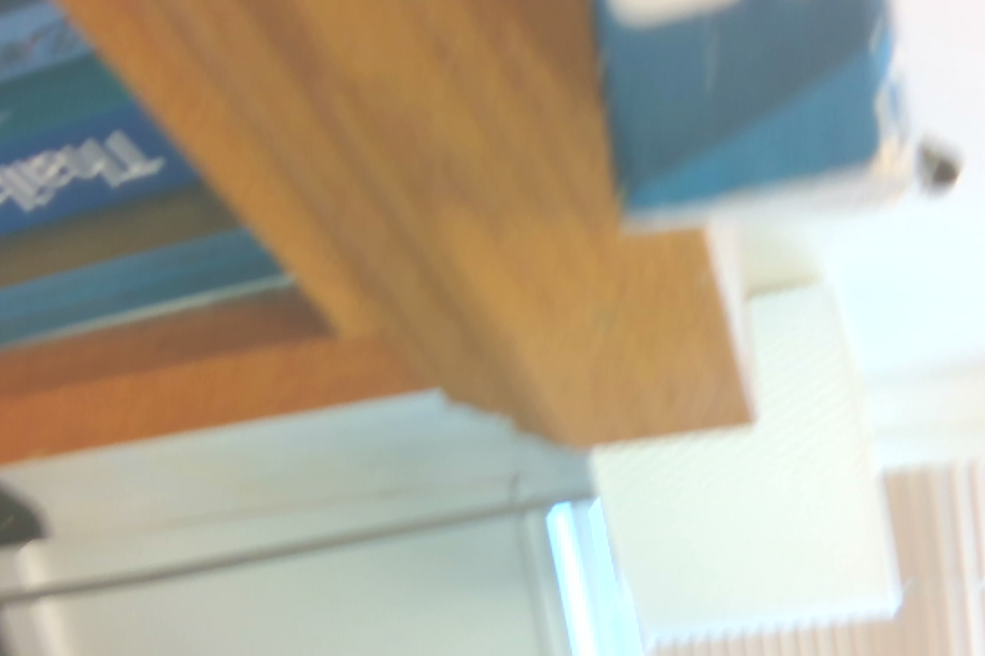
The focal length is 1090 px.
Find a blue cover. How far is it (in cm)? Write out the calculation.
Location: (110, 159)
Opposite edges: (30, 137), (53, 220)
Size in the image = √((53 − 30)² + (220 − 137)²) = 86 px
True size ≈ 2.5 cm
Depth = focal length × true size ÷ size in the image = 1090 × 2.5 ÷ 86 = 31.7 cm
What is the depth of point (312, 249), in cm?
25.2
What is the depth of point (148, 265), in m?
0.311
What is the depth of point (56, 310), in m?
0.321
